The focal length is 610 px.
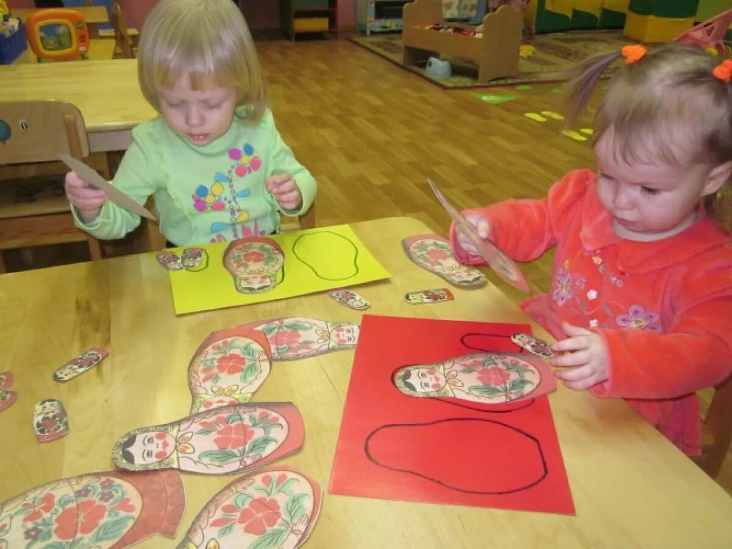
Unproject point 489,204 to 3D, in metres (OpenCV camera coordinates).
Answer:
(0.49, -0.28, 2.44)

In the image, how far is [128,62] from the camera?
6.22ft

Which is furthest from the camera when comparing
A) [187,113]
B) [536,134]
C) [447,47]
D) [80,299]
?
[447,47]

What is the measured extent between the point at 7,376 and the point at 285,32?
227 inches

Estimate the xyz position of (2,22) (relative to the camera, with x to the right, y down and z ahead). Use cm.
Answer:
(-130, -90, 217)

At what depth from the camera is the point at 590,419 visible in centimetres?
58

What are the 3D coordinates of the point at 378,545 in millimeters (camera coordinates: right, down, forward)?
(9, 204, 457)

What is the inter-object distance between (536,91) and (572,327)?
12.0 ft

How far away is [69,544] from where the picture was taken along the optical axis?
459 mm

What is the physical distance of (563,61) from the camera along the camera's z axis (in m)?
4.57

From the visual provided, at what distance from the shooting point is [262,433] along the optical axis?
56cm

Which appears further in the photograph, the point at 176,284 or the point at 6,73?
the point at 6,73

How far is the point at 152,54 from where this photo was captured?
0.86 m

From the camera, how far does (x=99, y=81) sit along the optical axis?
1732 millimetres

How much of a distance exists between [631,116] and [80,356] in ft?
2.17

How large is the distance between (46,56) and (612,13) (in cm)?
524

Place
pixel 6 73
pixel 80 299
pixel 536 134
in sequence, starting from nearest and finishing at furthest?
1. pixel 80 299
2. pixel 6 73
3. pixel 536 134

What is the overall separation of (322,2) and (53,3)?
7.32 ft

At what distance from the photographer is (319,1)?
5.48 meters

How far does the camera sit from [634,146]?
0.67 m

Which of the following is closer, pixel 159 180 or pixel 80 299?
pixel 80 299

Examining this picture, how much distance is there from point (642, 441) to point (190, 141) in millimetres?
826

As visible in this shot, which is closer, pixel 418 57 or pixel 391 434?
pixel 391 434
